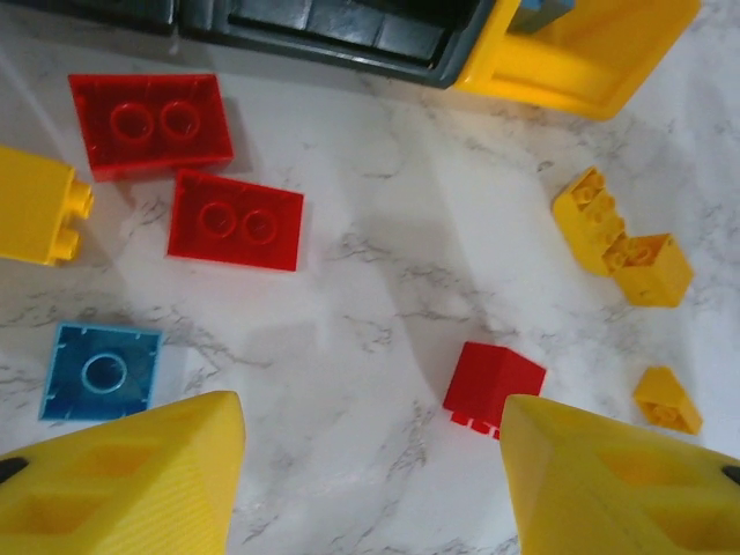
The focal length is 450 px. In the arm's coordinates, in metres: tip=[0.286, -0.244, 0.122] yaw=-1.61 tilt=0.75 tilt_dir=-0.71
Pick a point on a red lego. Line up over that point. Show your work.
Red lego: pixel (494, 387)
Spot straight below the gripper: (242, 355)
Error right in the image ≈ 0.112 m
Error up in the image ≈ -0.017 m
Image right, in the arm's axes = (cos(yaw), sin(yaw)) = (cos(-1.61), sin(-1.61)) = (-0.039, -0.999)
Image up, in the arm's axes = (-sin(yaw), cos(yaw)) = (0.999, -0.039)
Move = error right × image right + error up × image up = 0.112 × (-0.039, -0.999) + (-0.017) × (0.999, -0.039) = (-0.021, -0.111) m
Goal = tip + move = (0.286, -0.244) + (-0.021, -0.111) = (0.265, -0.355) m
Distance to move = √((-0.021)² + (-0.111)²) = 0.113 m
Already lined up (within 0.02 m)? 0.113 ≥ 0.02, so no
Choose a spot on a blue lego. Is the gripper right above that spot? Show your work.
Blue lego: pixel (102, 370)
Spot straight below the gripper: (242, 355)
Error right in the image ≈ -0.052 m
Error up in the image ≈ 0.000 m
Image right, in the arm's axes = (cos(yaw), sin(yaw)) = (cos(-1.61), sin(-1.61)) = (-0.039, -0.999)
Image up, in the arm's axes = (-sin(yaw), cos(yaw)) = (0.999, -0.039)
Move = error right × image right + error up × image up = -0.052 × (-0.039, -0.999) + 0.000 × (0.999, -0.039) = (0.002, 0.052) m
Goal = tip + move = (0.286, -0.244) + (0.002, 0.052) = (0.288, -0.192) m
Distance to move = √(0.002² + 0.052²) = 0.052 m
Lined up (within 0.02 m)? 0.052 ≥ 0.02, so no
